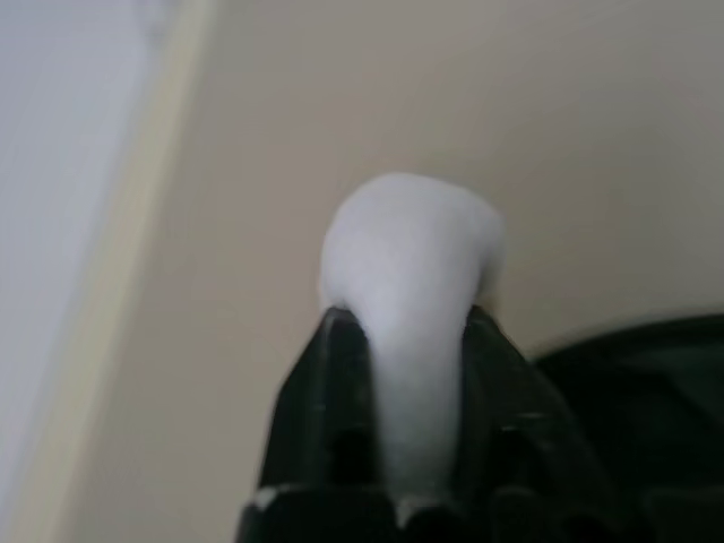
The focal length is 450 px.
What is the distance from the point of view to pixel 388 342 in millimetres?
68

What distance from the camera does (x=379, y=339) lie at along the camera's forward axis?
0.226 feet

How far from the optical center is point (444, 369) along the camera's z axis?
6.8 cm

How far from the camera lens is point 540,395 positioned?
0.201ft

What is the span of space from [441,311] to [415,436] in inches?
0.76

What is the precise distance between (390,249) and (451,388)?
2.4cm

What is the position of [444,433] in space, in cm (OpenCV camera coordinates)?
(1.2, 2.4, 6.7)

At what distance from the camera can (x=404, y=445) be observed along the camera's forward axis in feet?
0.216

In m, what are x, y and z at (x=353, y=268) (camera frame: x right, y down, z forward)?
(-0.001, -0.001, 0.076)

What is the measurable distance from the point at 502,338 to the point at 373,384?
0.071 feet

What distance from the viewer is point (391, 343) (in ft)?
0.224

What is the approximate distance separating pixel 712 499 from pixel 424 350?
39 mm

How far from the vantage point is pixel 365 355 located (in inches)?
2.64

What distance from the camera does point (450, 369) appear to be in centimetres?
6.9

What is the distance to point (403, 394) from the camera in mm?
67

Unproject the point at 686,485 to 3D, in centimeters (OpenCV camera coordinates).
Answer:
(7.2, 4.8, 9.8)
